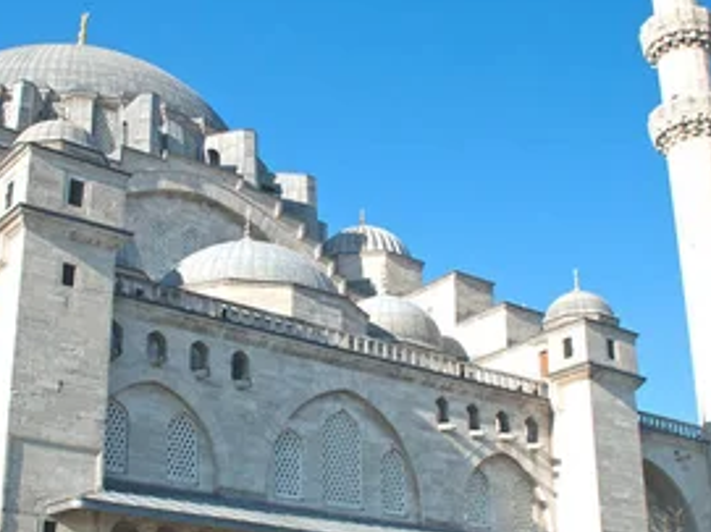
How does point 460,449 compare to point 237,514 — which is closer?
point 237,514

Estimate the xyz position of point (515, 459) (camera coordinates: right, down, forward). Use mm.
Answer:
(4345, 5283, 32725)

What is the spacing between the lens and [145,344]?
2622cm

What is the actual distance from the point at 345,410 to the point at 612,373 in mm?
8559

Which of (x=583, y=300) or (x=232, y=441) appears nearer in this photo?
(x=232, y=441)

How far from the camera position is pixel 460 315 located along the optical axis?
40.5 metres

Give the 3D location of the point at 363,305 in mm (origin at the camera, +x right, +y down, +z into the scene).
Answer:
(237, 1222, 37152)

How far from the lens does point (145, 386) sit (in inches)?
1028

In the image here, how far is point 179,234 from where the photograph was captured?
35.8m

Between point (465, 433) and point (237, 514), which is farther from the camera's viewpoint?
point (465, 433)

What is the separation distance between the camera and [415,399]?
101 ft

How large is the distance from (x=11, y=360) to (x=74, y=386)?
4.41ft

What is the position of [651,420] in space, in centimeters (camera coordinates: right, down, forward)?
(899, 471, 3667)

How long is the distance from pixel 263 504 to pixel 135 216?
11.2m

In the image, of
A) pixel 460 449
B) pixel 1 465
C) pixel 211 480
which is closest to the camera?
pixel 1 465

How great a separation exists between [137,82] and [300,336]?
1614cm

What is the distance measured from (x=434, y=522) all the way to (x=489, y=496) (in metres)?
2.47

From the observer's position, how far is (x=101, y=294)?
24429 millimetres

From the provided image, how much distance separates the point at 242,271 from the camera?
104 ft

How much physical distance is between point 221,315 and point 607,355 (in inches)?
484

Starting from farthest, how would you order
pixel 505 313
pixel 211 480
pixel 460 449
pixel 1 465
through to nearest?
pixel 505 313
pixel 460 449
pixel 211 480
pixel 1 465

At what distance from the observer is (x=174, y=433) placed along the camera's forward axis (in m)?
26.4

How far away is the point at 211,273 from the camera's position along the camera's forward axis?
1262 inches
